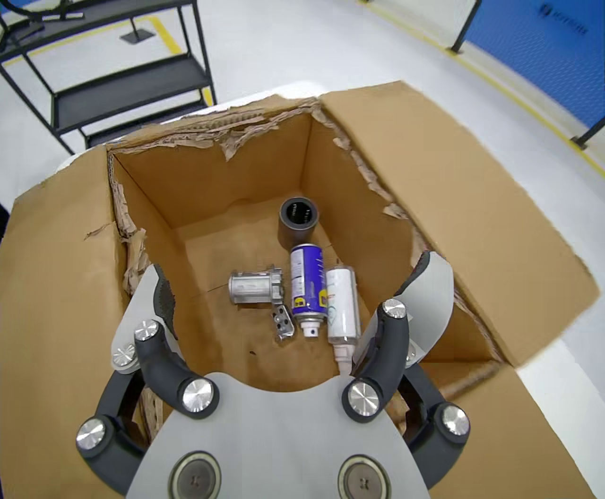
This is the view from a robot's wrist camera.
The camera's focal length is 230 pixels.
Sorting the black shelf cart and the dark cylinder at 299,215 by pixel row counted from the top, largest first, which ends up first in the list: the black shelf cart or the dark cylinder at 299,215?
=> the dark cylinder
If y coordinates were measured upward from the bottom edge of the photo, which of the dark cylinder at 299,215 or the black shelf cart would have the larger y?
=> the black shelf cart
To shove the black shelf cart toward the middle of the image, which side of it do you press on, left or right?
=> left
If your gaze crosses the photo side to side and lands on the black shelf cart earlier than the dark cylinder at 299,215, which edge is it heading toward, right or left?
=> right
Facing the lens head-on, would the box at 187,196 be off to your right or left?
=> right
